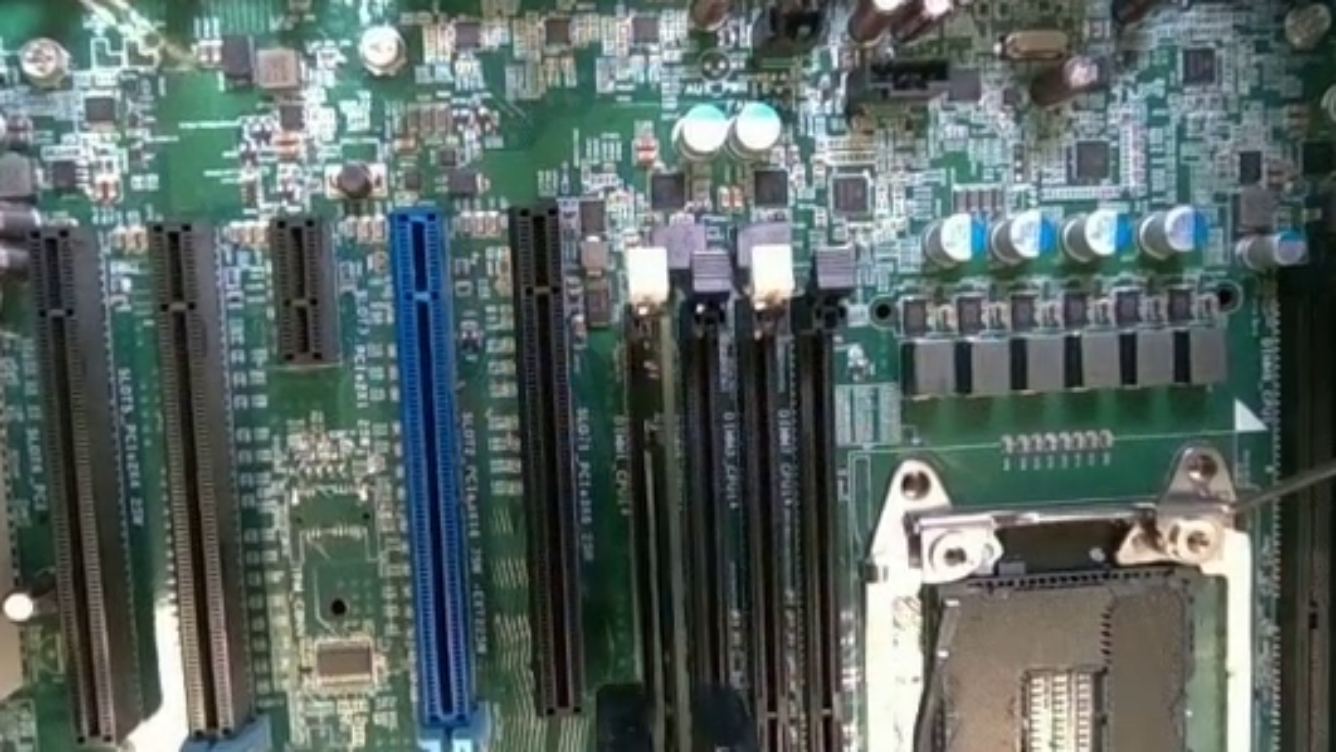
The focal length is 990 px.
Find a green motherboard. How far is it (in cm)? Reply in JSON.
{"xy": [348, 557], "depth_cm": 18.2}
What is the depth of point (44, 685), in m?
0.18
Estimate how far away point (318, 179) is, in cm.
17.7
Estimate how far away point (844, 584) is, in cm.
18.7
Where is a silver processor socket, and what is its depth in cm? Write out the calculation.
Position in the image: (1063, 695)
Opposite edges: (866, 675), (1251, 666)
Apparent size = sqrt((1251 - 866)**2 + (675 - 666)**2) = 385 px
Physical size ~ 7.7 cm
Distance from the camera = focal length * physical size / apparent size = 990 * 7.7 / 385 = 19.8 cm
